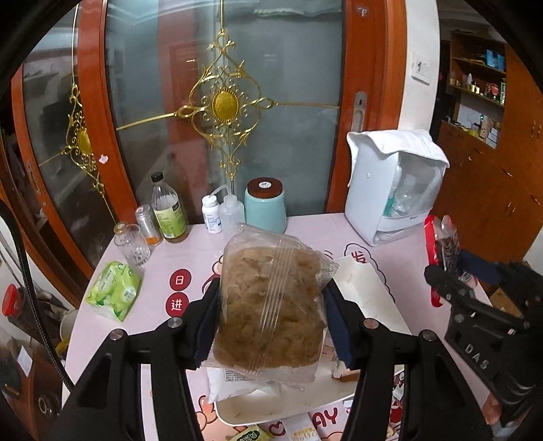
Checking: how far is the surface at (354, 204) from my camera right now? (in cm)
53.1 centimetres
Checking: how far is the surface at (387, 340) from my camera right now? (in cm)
6.0 centimetres
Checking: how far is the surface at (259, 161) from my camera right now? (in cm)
54.4 centimetres
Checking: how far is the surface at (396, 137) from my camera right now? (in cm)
36.2 centimetres
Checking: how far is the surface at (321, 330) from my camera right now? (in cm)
9.5 centimetres
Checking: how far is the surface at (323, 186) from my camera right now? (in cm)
62.7 centimetres
